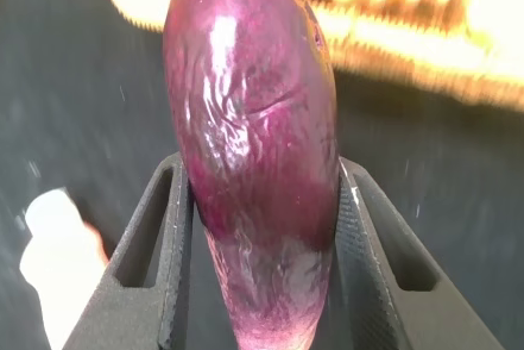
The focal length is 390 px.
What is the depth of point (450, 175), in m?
0.22
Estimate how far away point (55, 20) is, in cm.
22.9
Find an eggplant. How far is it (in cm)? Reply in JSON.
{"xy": [248, 69], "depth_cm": 8.5}
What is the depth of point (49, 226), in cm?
22.6
